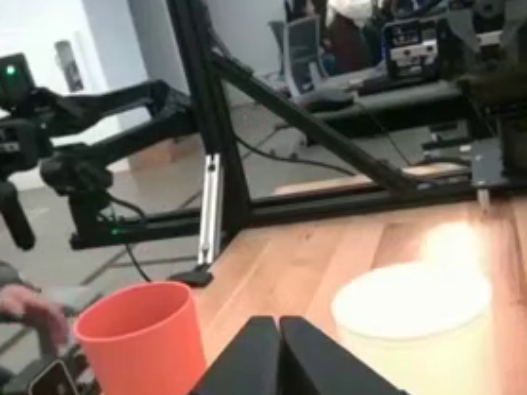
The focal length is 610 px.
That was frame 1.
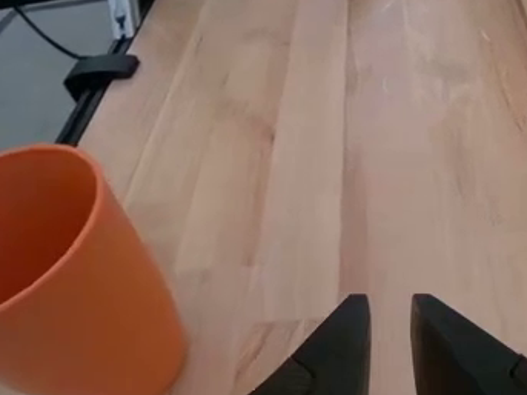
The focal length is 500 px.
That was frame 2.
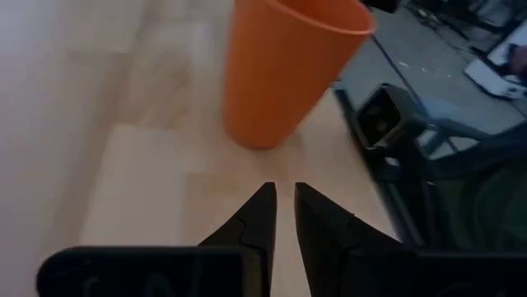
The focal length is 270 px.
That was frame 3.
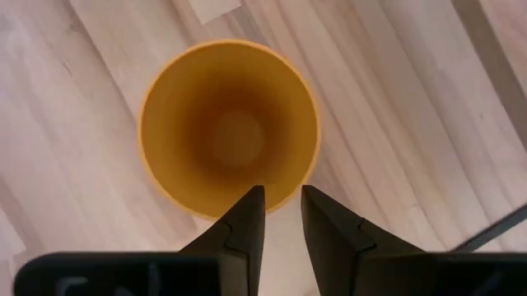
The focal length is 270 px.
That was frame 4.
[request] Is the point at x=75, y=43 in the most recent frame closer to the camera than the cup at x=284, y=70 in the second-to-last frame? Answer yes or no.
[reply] No.
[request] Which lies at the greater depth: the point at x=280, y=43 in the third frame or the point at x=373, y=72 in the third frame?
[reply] point at x=373, y=72 in the third frame
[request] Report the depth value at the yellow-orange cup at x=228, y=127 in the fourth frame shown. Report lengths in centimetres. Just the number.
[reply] 24.0
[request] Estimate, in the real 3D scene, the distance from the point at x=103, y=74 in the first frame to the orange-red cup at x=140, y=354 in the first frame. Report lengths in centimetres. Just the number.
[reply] 490.1
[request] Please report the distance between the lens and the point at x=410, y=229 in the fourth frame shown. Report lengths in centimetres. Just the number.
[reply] 26.2
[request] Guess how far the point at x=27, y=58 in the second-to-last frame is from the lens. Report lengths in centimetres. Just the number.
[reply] 18.5
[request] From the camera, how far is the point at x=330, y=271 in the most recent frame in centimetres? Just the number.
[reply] 7.8
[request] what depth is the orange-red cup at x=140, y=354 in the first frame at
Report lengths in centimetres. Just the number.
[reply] 35.2
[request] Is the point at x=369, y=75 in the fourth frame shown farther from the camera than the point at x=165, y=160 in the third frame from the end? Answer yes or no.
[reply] No.
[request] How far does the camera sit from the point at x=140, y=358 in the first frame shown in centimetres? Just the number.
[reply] 35.3
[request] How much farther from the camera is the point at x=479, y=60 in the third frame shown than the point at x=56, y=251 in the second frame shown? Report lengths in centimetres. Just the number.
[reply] 245.0
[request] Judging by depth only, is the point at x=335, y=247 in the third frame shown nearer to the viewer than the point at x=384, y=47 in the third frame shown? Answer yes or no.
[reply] Yes.
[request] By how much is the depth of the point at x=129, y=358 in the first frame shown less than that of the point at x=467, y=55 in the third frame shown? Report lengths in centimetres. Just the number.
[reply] 277.0
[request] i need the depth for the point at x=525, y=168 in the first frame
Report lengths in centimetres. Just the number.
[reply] 70.7
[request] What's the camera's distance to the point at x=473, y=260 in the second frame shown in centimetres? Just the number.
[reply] 22.8
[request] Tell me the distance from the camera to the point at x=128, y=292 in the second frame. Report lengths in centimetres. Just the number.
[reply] 18.5
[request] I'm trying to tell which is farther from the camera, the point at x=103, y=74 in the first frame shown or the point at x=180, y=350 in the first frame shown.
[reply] point at x=103, y=74 in the first frame shown
